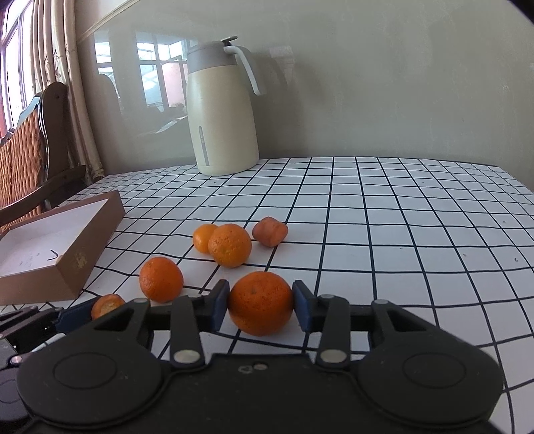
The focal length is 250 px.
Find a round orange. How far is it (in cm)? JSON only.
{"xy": [260, 303], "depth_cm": 11.8}
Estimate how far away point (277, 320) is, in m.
0.119
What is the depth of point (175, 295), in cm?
19.5
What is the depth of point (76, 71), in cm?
54.7
